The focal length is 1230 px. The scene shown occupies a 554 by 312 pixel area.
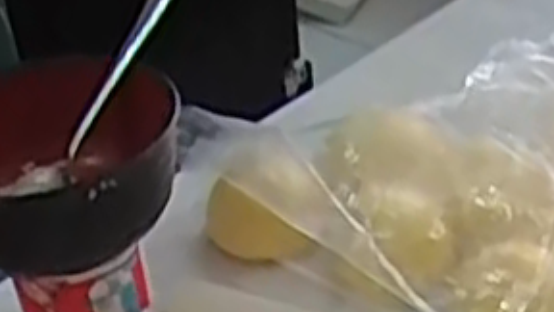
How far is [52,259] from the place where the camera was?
62.8 centimetres

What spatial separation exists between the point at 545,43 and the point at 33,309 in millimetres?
407

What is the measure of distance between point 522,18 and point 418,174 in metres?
0.241

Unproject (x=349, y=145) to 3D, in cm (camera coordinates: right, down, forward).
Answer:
(4.3, -0.6, 73.6)

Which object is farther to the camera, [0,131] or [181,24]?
[181,24]

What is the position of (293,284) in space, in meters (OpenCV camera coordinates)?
(0.009, 0.074, 0.709)

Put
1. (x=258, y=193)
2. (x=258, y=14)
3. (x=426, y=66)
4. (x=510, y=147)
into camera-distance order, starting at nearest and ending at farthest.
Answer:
(x=510, y=147) < (x=258, y=193) < (x=426, y=66) < (x=258, y=14)

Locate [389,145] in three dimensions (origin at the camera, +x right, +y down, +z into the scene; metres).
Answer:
(0.067, -0.006, 0.735)

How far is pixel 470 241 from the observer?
2.243ft

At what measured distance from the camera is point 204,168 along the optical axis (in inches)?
29.79

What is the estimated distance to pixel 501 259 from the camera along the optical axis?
67.3cm

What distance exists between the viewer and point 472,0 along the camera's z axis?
3.047ft

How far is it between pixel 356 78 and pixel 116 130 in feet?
0.864

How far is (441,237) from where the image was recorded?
687 millimetres

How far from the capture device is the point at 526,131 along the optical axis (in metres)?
0.669

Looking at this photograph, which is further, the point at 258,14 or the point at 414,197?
the point at 258,14

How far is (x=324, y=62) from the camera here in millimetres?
2648

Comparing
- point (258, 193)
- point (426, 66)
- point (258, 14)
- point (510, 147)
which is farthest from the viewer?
point (258, 14)

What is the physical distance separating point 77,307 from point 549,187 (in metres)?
0.263

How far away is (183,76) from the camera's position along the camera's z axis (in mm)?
1949

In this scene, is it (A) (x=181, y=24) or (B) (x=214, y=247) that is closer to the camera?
(B) (x=214, y=247)

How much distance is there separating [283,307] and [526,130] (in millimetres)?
170

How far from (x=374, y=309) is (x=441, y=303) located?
4.1 cm
